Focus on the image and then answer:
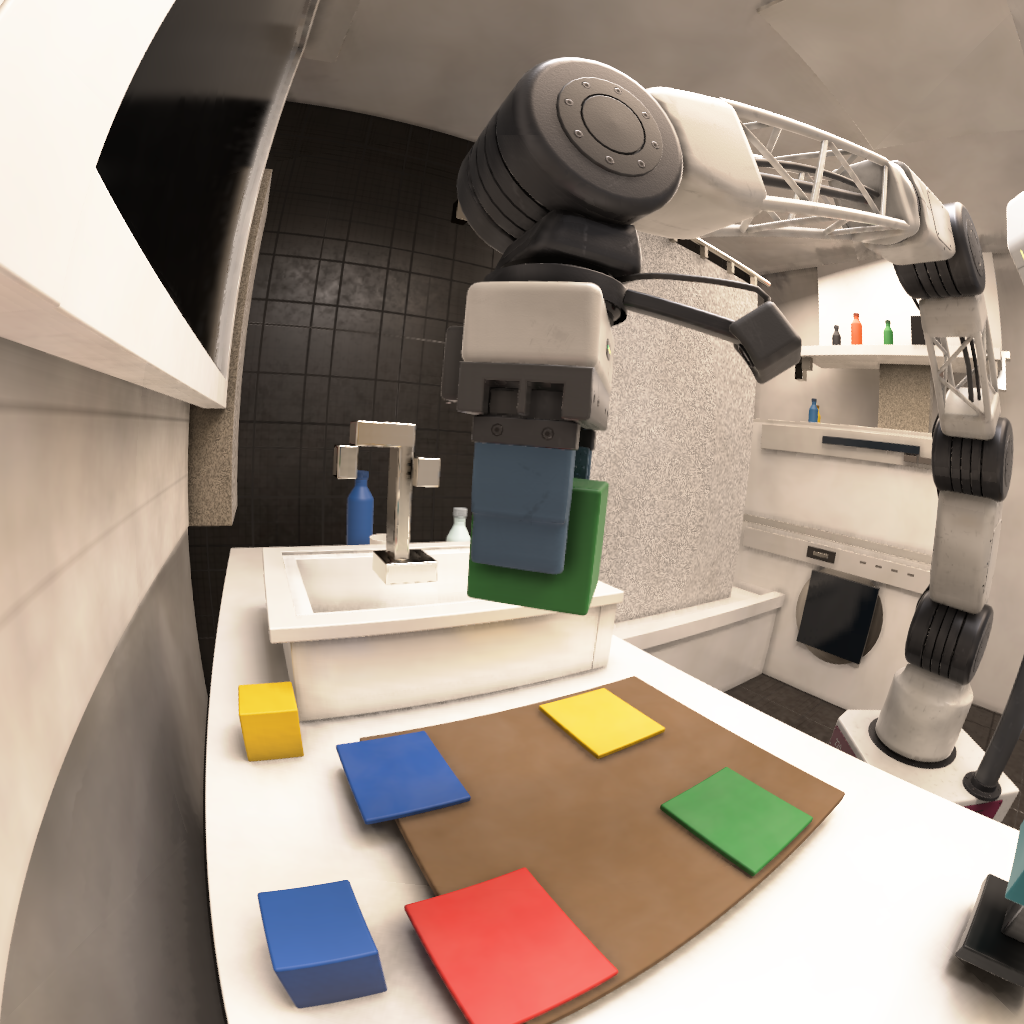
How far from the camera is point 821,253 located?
8.011 feet

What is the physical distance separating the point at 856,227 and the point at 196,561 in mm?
2143

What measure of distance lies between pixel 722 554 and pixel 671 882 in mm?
2288

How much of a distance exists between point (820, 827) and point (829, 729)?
2.095 metres

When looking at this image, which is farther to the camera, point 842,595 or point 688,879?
point 842,595

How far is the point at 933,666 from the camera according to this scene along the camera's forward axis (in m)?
0.596

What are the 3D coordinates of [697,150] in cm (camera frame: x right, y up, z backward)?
(9.5, 18.5, -18.4)

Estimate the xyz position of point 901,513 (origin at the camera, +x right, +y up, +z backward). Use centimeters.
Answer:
(185.9, -0.7, -176.5)

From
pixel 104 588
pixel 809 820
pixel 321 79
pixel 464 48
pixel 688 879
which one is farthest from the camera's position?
pixel 321 79

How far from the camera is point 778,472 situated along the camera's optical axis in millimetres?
2395

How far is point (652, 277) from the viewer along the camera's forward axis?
0.191 m

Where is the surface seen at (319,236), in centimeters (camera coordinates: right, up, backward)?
(-80.4, 115.0, -166.6)

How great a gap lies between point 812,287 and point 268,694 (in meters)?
3.792

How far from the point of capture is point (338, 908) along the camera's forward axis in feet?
0.598

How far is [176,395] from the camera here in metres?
0.526

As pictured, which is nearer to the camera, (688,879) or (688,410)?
(688,879)

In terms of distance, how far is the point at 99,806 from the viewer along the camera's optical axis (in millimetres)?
409

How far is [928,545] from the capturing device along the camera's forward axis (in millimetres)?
1636

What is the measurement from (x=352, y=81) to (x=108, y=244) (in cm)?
213.2

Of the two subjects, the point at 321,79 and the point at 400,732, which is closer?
the point at 400,732

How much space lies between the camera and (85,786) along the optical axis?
38.7 cm

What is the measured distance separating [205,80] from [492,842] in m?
0.624

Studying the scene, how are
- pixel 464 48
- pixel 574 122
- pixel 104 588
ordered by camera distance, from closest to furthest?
pixel 574 122 → pixel 104 588 → pixel 464 48
